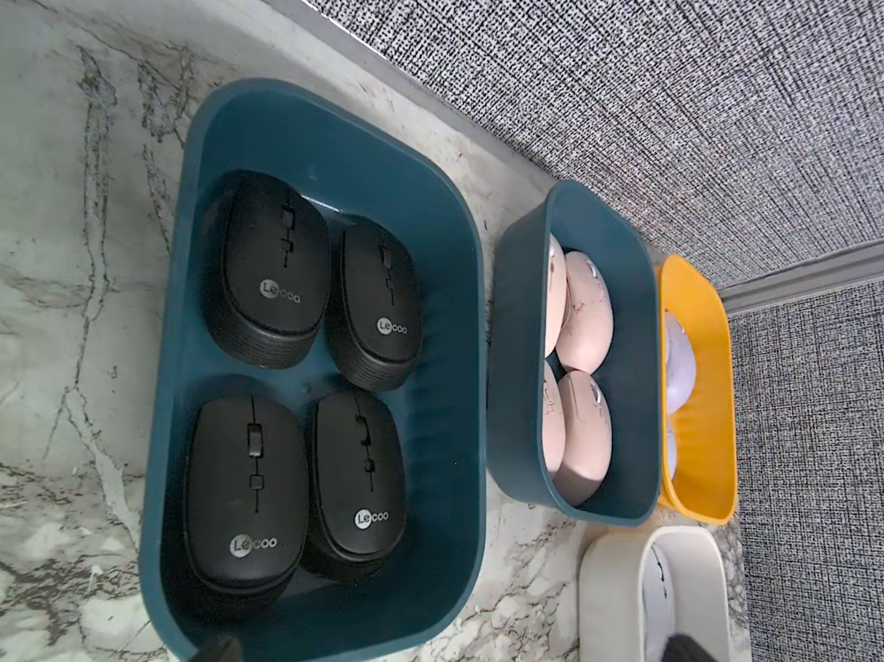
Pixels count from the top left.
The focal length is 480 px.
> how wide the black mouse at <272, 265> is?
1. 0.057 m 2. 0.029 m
1
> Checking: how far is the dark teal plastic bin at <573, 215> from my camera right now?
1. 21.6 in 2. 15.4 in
2
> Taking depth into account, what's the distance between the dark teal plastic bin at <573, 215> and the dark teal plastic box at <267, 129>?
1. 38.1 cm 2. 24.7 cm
2
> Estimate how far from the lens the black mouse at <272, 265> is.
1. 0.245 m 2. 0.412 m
1
